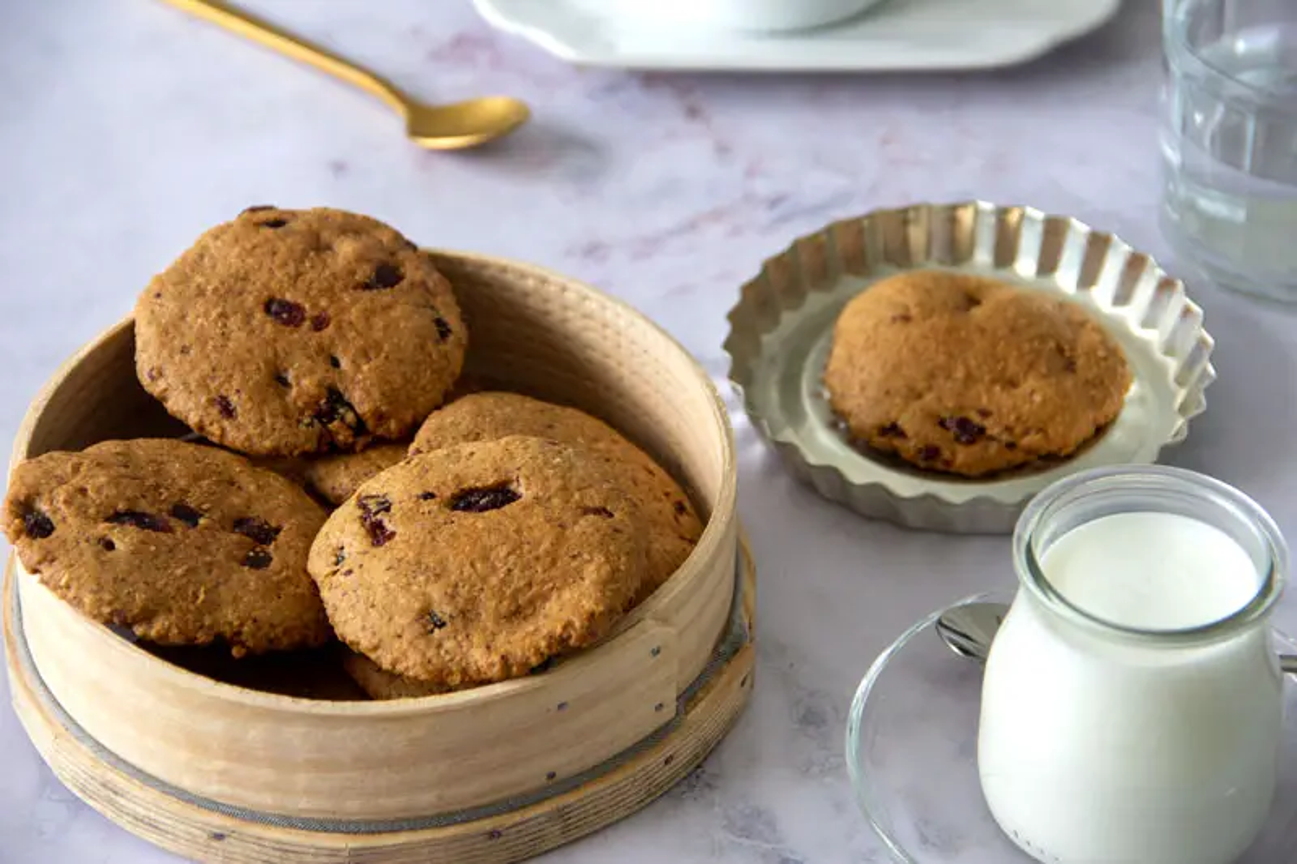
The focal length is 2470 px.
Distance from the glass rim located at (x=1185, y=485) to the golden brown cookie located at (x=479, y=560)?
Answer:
5.8 inches.
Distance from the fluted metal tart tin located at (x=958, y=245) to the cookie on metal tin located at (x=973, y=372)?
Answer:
2.9 inches.
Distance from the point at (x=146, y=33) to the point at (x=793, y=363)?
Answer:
11.0 inches.
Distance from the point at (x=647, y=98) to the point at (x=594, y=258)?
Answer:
3.3 inches.
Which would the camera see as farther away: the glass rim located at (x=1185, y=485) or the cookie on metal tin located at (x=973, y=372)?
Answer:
The cookie on metal tin.
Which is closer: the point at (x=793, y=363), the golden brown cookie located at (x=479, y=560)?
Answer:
The golden brown cookie located at (x=479, y=560).
